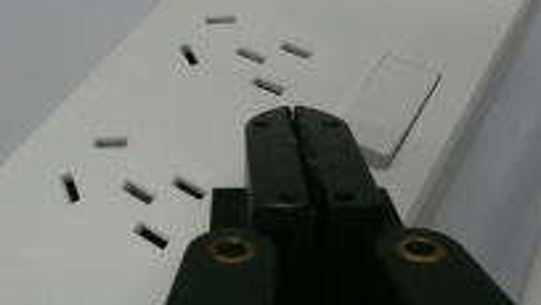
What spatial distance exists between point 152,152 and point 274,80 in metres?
0.033

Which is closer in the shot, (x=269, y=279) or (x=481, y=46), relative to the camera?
(x=269, y=279)

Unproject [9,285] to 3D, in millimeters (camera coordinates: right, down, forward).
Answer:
(-52, 26, 113)

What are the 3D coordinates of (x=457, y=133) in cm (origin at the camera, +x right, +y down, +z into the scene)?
(3.9, -0.4, 12.4)

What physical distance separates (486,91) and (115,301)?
9.3 cm

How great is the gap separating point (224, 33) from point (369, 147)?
5.0 centimetres

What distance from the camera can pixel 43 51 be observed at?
7.22 inches

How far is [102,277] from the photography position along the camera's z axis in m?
0.112

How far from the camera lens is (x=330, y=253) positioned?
0.076 meters

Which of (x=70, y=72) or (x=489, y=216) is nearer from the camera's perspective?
(x=489, y=216)

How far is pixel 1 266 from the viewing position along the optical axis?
11.5cm

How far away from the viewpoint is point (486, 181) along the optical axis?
0.143m

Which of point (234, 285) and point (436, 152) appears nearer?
point (234, 285)

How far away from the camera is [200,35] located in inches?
5.73

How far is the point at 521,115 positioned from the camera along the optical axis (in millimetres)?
153

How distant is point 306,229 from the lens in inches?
3.03

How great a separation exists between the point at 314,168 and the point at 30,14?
0.494 ft

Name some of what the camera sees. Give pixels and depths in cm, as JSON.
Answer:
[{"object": "small white panel", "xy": [391, 107], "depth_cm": 12.6}, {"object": "power strip", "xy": [120, 107], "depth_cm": 13.5}]
